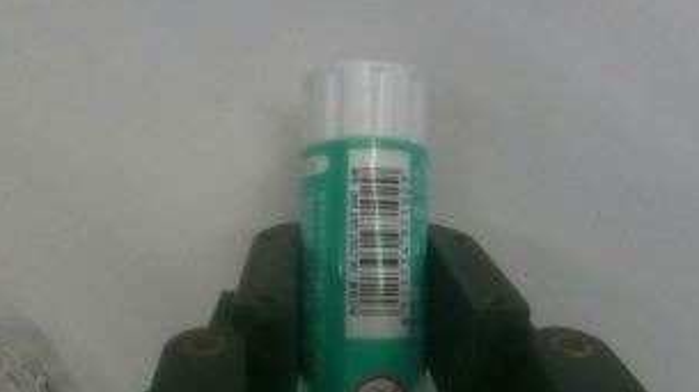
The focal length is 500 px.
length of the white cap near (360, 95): 20mm.
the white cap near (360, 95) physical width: 12mm.
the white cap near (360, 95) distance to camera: 76mm.
